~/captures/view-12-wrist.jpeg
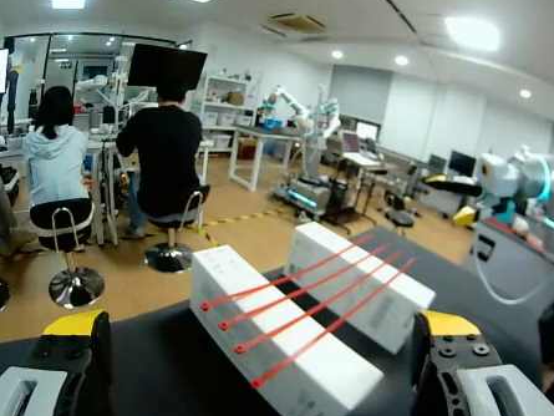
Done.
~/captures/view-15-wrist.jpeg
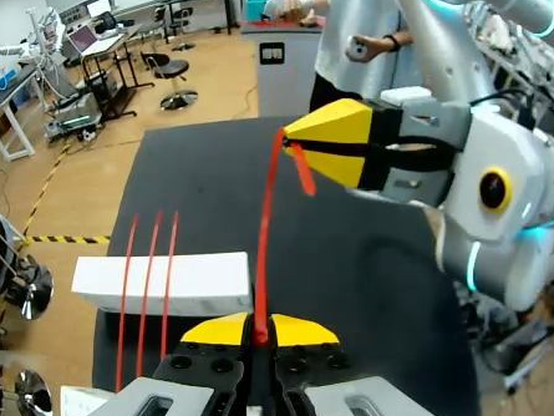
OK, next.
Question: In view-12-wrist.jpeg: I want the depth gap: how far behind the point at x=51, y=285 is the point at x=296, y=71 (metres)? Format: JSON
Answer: {"value_m": 4.22}

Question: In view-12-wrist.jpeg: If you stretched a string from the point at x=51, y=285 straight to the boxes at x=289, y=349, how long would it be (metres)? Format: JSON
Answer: {"value_m": 1.60}

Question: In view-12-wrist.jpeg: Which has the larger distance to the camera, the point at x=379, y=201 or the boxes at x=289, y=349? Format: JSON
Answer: {"value": "point at x=379, y=201"}

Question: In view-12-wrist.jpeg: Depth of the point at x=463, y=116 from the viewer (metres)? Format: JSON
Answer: {"value_m": 3.60}

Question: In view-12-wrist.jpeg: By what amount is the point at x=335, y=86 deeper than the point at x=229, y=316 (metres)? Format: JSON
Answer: {"value_m": 5.62}

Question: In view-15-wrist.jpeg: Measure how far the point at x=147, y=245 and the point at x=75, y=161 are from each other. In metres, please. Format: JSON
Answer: {"value_m": 2.04}

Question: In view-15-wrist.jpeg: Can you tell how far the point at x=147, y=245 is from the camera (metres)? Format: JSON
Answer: {"value_m": 0.47}

